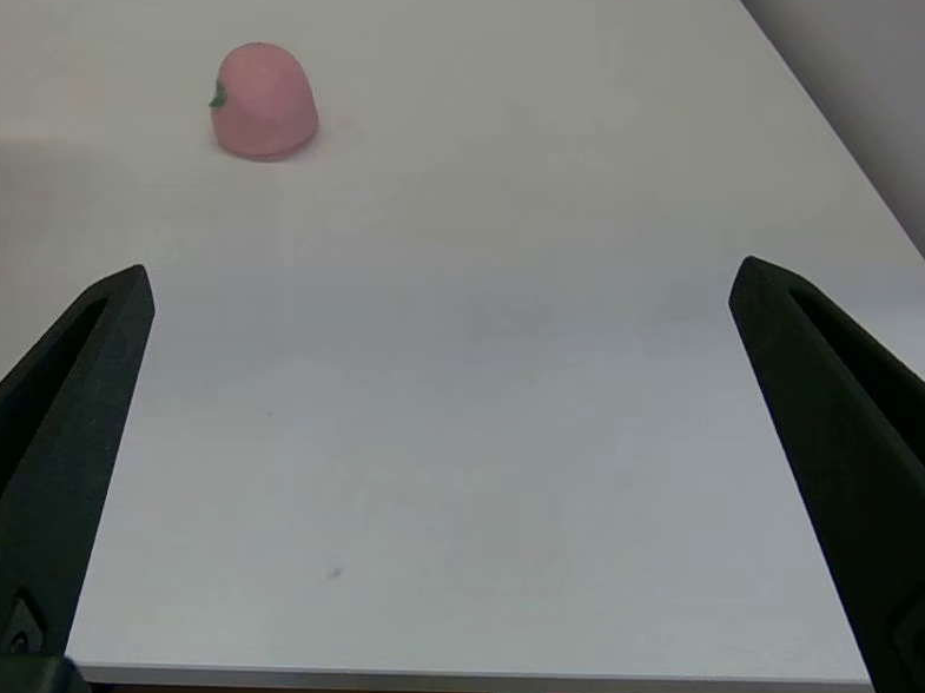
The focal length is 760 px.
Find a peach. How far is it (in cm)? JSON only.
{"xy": [263, 101], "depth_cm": 43.7}
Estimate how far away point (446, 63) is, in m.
0.539
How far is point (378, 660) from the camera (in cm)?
25.1
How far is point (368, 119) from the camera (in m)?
0.485
